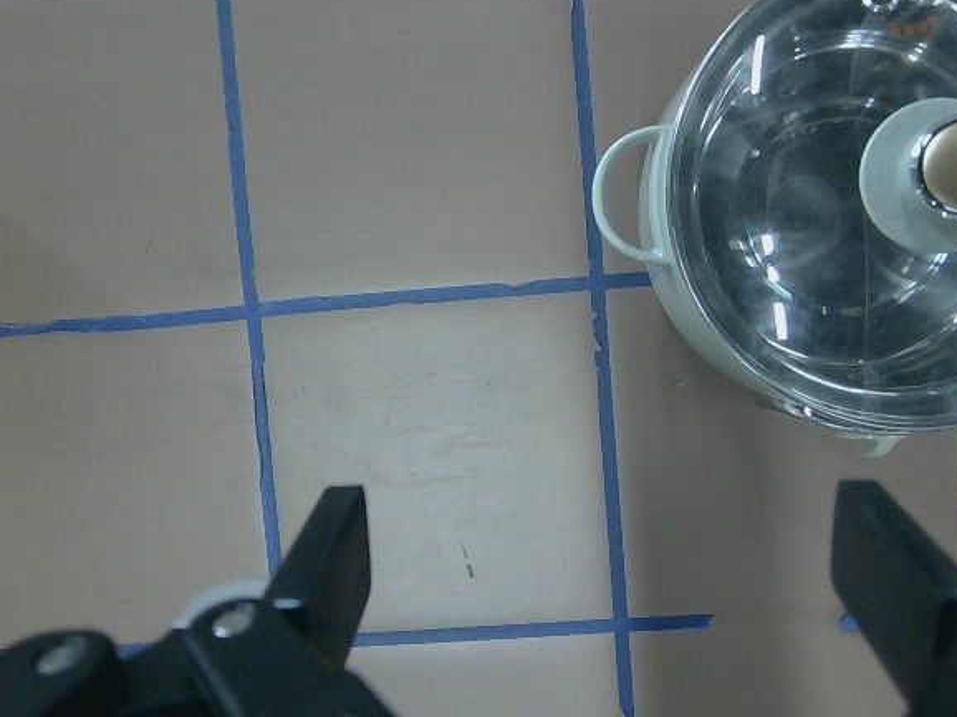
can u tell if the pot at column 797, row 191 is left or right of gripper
Right, judging by the image.
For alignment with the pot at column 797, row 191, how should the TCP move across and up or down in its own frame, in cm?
Shift 13.6 cm right and 4.9 cm up.
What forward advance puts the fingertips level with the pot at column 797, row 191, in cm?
It's 33.5 cm.
